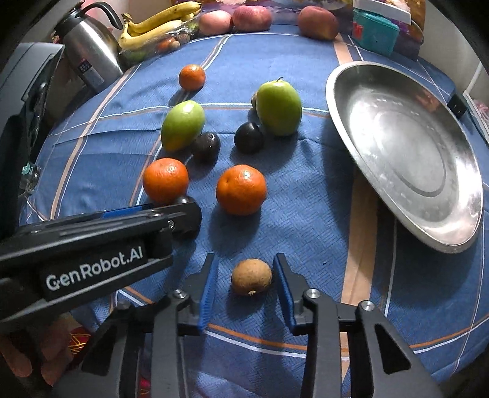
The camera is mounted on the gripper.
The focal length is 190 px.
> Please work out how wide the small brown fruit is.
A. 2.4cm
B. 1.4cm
A
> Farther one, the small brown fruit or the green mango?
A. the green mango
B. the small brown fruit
A
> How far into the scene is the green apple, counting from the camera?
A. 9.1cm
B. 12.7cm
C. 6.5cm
B
